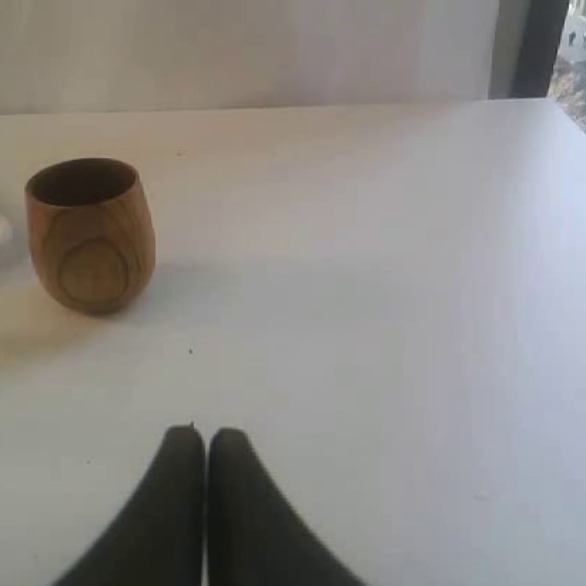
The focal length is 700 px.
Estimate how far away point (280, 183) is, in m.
0.620
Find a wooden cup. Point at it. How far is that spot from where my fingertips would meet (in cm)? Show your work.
Where the fingertips would meet: pixel (205, 506), depth ≈ 12.0 cm
Wooden cup: pixel (91, 237), depth ≈ 42.1 cm
Forward = object depth - fingertip depth = 42.1 - 12.0 = 30.1 cm
Right of the fingertips ≈ -6.4 cm
Down from the fingertips ≈ -7.6 cm
Distance = √(forward² + right² + down²) = √(30.1² + (-6.4)² + (-7.6)²) = 31.7 cm
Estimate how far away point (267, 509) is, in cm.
9.3
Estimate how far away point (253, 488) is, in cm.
10.0
